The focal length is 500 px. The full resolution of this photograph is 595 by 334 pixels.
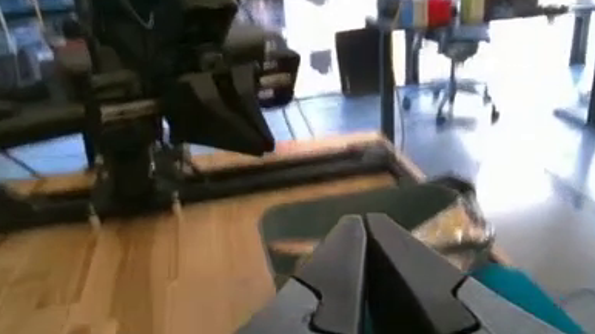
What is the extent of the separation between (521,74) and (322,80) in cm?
154.3

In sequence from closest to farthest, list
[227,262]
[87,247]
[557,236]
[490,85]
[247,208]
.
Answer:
[227,262], [87,247], [247,208], [557,236], [490,85]

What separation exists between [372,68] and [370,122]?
1.481 ft

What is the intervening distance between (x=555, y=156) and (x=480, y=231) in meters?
2.547

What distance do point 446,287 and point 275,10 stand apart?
11.963ft

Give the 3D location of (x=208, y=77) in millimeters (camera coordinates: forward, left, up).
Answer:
(375, 66, 67)

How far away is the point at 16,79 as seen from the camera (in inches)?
41.66

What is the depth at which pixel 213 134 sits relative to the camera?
1.221 feet

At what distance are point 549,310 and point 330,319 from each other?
37.3cm

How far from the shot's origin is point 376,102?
11.924 feet

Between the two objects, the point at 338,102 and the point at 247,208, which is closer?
the point at 247,208

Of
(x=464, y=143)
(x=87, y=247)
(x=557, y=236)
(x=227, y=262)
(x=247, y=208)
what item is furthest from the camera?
(x=464, y=143)

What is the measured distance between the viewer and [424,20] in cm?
218.0

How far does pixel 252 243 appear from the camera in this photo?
0.603 meters

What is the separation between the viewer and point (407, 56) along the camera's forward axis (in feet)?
11.564

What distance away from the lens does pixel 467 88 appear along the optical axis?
3.402m

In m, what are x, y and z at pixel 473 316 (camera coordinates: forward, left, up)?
(0.062, -0.022, -0.019)

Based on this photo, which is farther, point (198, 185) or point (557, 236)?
point (557, 236)

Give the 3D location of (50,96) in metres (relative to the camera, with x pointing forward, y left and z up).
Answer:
(1.002, 0.487, 0.141)

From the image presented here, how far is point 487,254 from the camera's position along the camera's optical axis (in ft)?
1.421

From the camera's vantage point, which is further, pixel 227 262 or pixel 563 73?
pixel 563 73

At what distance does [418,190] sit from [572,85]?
3.666 meters

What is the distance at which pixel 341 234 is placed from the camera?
0.092m
